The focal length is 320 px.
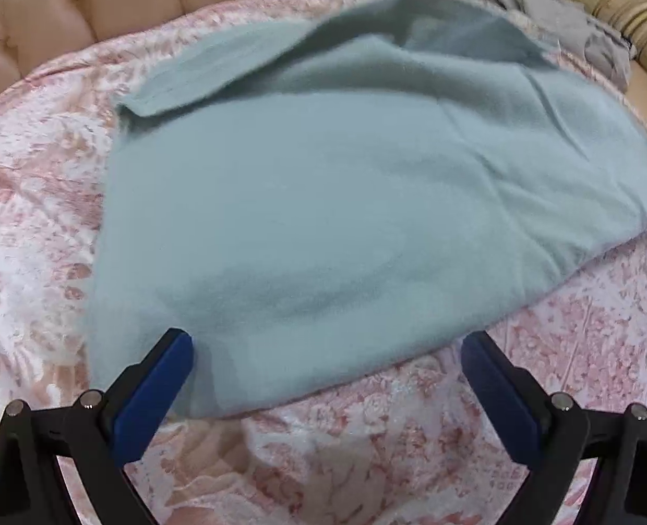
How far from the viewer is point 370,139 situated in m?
0.150

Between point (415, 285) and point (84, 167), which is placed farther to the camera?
point (84, 167)

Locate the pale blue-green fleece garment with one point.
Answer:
[365, 209]

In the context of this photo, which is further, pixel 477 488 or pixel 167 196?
pixel 167 196

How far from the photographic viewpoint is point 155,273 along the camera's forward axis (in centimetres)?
12.5

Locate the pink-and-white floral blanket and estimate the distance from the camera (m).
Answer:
[375, 490], 0.104 m

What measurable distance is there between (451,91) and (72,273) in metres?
0.242

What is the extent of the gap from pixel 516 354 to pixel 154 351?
14.7 cm

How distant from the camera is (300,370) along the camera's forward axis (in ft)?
0.376

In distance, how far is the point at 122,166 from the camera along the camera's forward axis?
155 millimetres

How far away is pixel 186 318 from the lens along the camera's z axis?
0.120 metres

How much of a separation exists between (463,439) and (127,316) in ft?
0.500

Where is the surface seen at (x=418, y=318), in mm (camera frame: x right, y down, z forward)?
(37, 22, 119)

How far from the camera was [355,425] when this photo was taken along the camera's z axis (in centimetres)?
11.5

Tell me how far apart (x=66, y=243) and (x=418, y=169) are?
0.672 ft

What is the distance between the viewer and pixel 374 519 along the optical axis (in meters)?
0.098

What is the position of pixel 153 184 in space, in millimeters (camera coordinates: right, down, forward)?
(-87, -39, 144)

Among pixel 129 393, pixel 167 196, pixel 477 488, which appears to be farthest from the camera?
pixel 167 196

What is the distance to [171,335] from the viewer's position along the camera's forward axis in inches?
3.97
